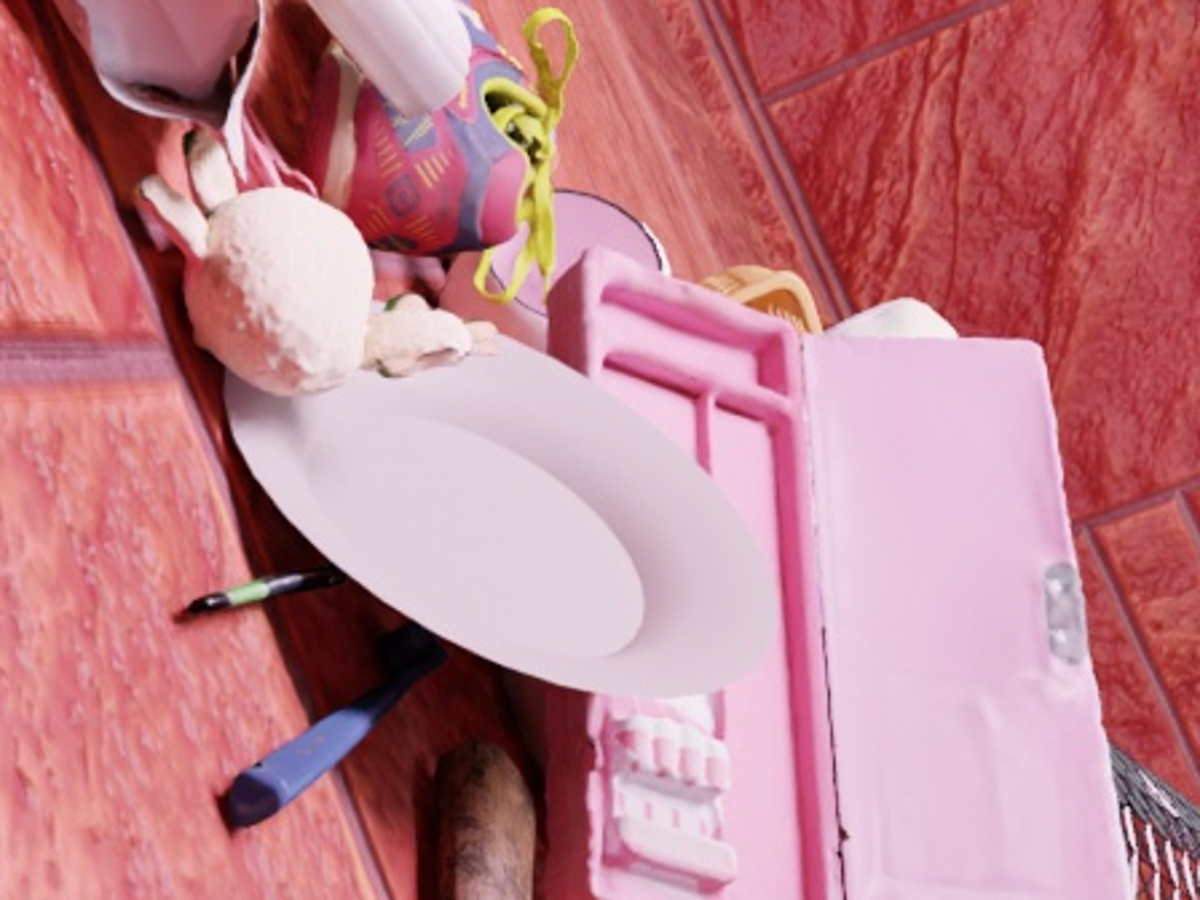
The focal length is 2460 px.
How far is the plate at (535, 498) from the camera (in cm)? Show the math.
Edge pixels: (232, 376), (706, 693)
Real size parallel to the image plane: about 16.4 cm
Apparent size = sqrt((706 - 232)^2 + (693 - 376)^2) = 570 px
Distance from the camera = focal length * real size / apparent size = 2460 * 16.4 / 570 = 70.8 cm
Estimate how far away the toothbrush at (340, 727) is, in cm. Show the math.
Edge pixels: (227, 827), (432, 635)
Real size parallel to the image plane: about 7.4 cm
Apparent size = sqrt((432 - 227)^2 + (827 - 635)^2) = 281 px
Distance from the camera = focal length * real size / apparent size = 2460 * 7.4 / 281 = 64.8 cm
